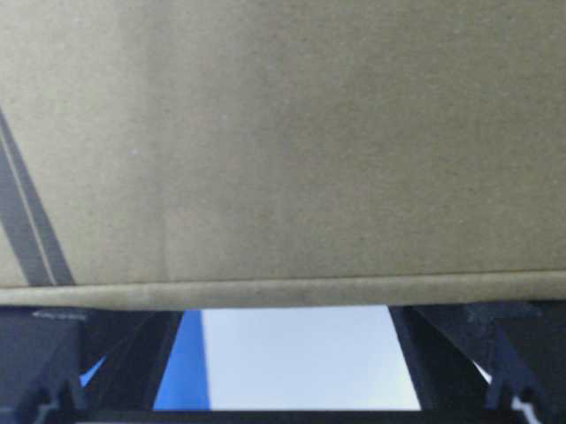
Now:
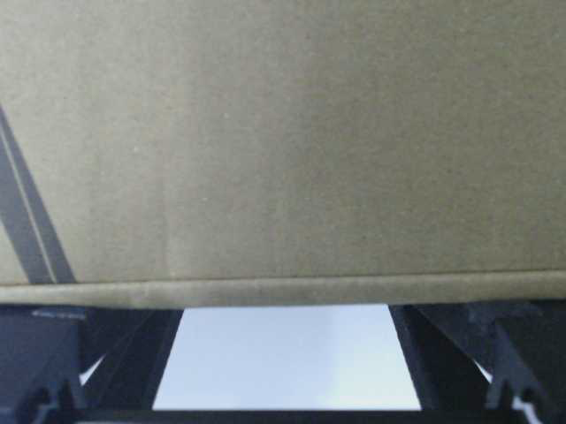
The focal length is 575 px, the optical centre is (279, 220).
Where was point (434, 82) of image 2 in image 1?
moved
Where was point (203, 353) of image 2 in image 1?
[369, 311]
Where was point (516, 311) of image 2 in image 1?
on the gripper
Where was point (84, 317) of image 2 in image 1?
on the gripper
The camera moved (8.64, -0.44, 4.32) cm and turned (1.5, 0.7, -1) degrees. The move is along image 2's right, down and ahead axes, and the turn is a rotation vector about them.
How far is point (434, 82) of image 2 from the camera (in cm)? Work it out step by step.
Match in image 1: it moved, so can't triangulate
Estimated depth ≈ 8.2 cm
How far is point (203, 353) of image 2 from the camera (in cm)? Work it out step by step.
Match in image 1: (369, 311)
Lens distortion: small
With the camera's turn undone = (369, 311) rotated by (-1.5, -0.7, 1) degrees = (360, 328)
Disparity in x = 360 - 203 = 157 px
Pixels from centre = 360 - 279 = 81 px
Depth = (focal length · move right - pixels from centre · move ahead) / disparity = (575 · 8.64 - 81 · 4.32) / 157 = (4968 - 349.92) / 157 = 4618.08 / 157 = 29.4 cm
